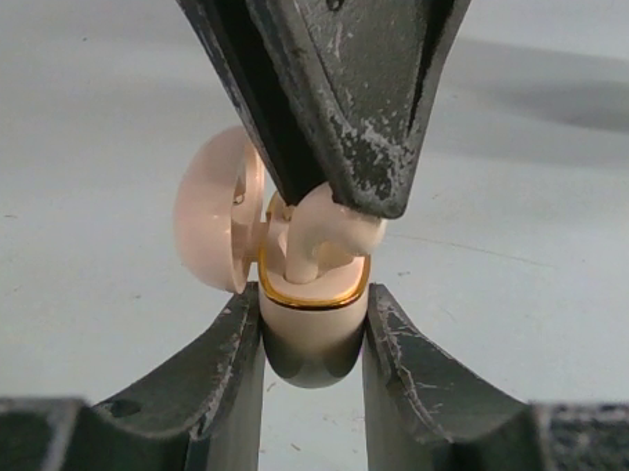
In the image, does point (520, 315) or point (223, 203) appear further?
point (520, 315)

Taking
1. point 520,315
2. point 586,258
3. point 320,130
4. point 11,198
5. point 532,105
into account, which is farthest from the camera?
point 532,105

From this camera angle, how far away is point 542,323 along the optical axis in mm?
354

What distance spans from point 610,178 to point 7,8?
23.07 inches

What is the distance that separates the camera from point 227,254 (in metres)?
0.111

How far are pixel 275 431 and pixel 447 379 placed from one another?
251 millimetres

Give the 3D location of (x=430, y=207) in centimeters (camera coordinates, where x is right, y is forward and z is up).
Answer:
(8.1, 41.4, 1.9)

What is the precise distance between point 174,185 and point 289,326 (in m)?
0.341

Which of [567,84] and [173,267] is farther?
[567,84]

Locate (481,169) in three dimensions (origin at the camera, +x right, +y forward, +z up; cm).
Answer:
(12.3, 43.5, 4.9)

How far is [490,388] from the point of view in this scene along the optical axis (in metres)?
0.086

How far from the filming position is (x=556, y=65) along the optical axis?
0.505 metres

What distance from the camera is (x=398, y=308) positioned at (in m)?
0.130

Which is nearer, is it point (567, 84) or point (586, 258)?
point (586, 258)

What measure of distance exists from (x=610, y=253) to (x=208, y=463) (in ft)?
1.233

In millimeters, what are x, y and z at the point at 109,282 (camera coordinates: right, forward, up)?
(-132, 388, -30)

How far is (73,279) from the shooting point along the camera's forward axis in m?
0.392

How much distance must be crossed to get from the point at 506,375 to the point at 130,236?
0.259m

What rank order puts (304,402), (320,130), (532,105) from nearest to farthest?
(320,130) < (304,402) < (532,105)

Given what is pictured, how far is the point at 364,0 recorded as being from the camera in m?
0.093

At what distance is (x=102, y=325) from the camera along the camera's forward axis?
1.210 ft

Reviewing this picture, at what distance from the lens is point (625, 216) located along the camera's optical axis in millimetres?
402

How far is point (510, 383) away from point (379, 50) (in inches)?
11.03
